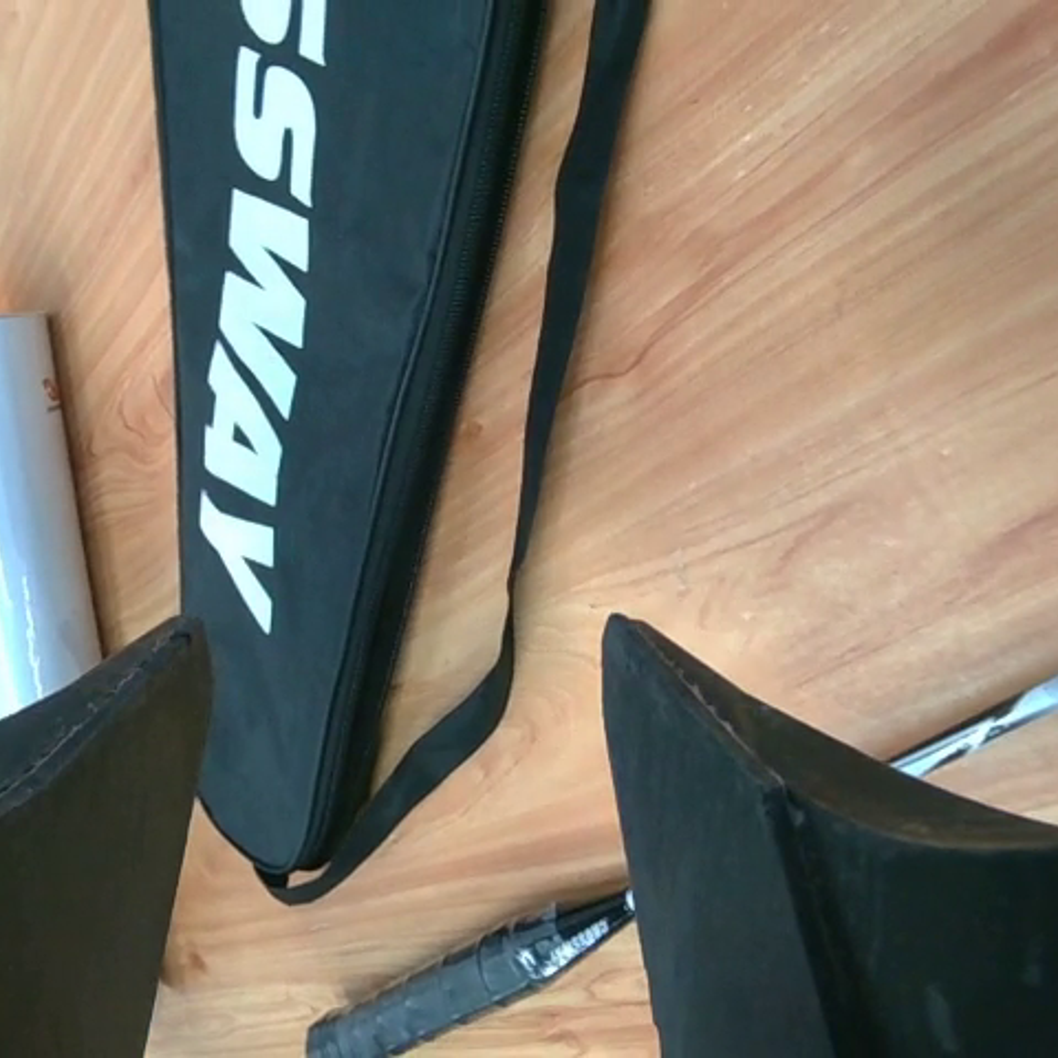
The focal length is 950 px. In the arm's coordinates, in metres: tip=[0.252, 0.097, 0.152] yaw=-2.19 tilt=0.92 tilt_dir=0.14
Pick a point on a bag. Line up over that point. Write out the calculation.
Bag: pixel (340, 109)
Where the gripper would land: (749, 486)
Gap right in the image: about -0.126 m
Gap up in the image: about 0.104 m
Image right, in the arm's axes = (cos(yaw), sin(yaw)) = (cos(-2.19), sin(-2.19)) = (-0.580, -0.814)
Image up, in the arm's axes = (-sin(yaw), cos(yaw)) = (0.814, -0.580)
Move = gap right * image right + gap up * image up = -0.126 * (-0.580, -0.814) + 0.104 * (0.814, -0.580) = (0.158, 0.042) m
Target = tip + move = (0.252, 0.097) + (0.158, 0.042) = (0.410, 0.139) m
Length of the move = sqrt(0.158^2 + 0.042^2) = 0.163 m
Lined up before moving (within 0.02 m)? 0.163 >= 0.02, so no
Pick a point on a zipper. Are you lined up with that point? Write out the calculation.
Zipper: pixel (514, 49)
Where the gripper would land: (749, 486)
Gap right in the image: about -0.066 m
Gap up in the image: about 0.114 m
Image right, in the arm's axes = (cos(yaw), sin(yaw)) = (cos(-2.19), sin(-2.19)) = (-0.580, -0.814)
Image up, in the arm's axes = (-sin(yaw), cos(yaw)) = (0.814, -0.580)
Move = gap right * image right + gap up * image up = -0.066 * (-0.580, -0.814) + 0.114 * (0.814, -0.580) = (0.131, -0.012) m
Target = tip + move = (0.252, 0.097) + (0.131, -0.012) = (0.383, 0.085) m
Length of the move = sqrt(0.131^2 + (-0.012)^2) = 0.132 m
Lined up (within 0.02 m)? 0.132 >= 0.02, so no
